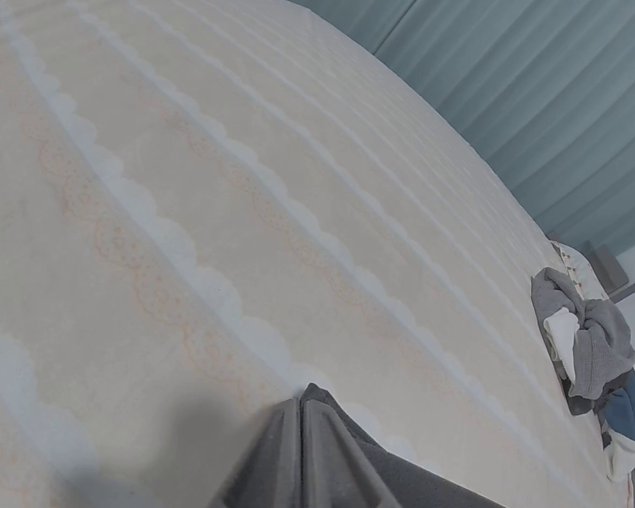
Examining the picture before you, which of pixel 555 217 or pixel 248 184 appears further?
pixel 555 217

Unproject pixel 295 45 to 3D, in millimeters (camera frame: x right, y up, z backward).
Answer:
(-33, 350, -405)

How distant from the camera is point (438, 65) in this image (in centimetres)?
114.3

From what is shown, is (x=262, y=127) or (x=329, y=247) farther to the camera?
(x=262, y=127)

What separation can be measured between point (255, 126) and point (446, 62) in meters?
1.407

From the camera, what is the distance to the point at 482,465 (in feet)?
0.446

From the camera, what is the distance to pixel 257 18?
411 millimetres

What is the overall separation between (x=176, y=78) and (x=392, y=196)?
208 millimetres

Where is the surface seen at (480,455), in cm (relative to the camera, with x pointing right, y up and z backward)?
(10.8, -12.8, -14.0)

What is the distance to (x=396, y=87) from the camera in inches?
28.41

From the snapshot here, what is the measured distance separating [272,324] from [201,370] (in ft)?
0.117

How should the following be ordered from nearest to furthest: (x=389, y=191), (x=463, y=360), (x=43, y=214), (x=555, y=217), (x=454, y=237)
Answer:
(x=43, y=214) < (x=463, y=360) < (x=389, y=191) < (x=454, y=237) < (x=555, y=217)

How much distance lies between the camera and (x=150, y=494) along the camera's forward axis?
0.057 meters

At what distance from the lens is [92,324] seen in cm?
7.5

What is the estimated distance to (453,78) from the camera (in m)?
1.144

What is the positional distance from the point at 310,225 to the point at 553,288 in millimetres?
462

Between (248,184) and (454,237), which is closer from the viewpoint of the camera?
(248,184)

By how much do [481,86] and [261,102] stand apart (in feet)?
4.534

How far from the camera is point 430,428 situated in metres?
0.131

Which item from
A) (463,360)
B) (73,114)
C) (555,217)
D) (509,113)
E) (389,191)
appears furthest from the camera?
(555,217)

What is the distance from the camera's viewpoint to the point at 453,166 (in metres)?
0.514

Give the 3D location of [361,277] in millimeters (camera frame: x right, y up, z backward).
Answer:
(26, -14, -165)

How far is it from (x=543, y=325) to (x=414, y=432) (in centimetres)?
34.0
